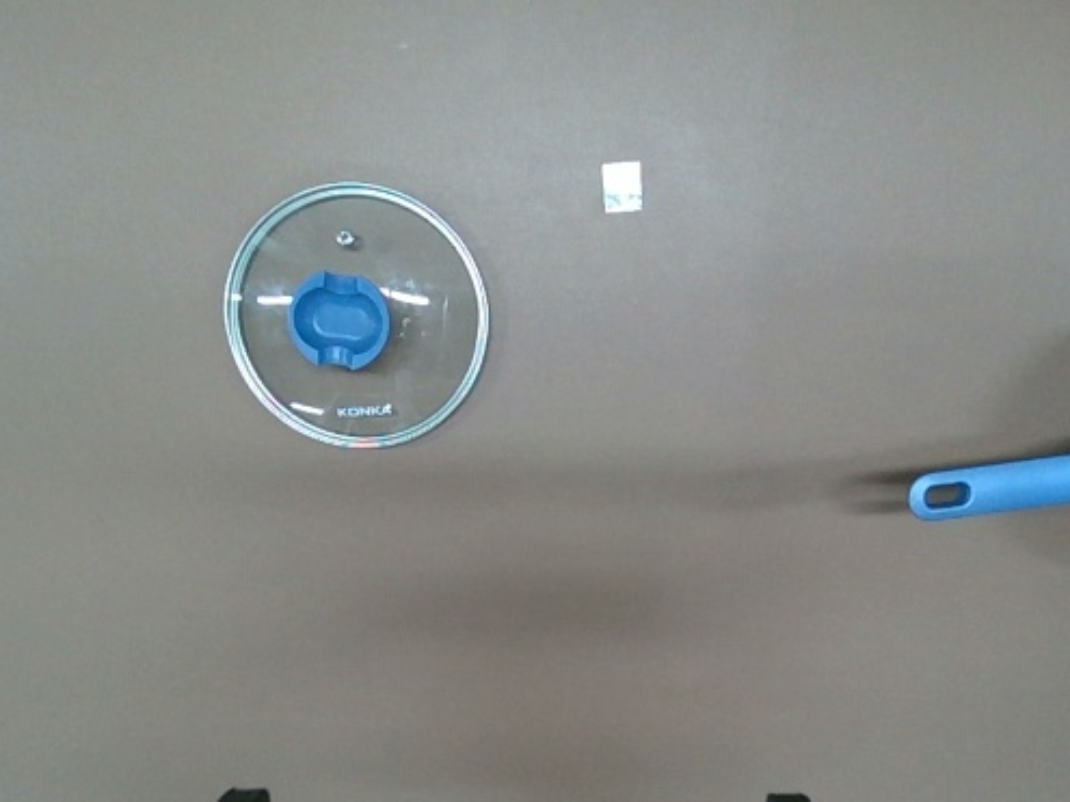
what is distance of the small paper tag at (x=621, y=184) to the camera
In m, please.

It's about 0.542m away.

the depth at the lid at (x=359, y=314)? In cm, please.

The lid at (x=359, y=314) sits about 51.3cm away.

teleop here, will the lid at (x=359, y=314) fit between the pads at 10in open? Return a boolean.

True

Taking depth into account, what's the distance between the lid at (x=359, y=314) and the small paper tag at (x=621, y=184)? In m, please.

Around 0.188m.

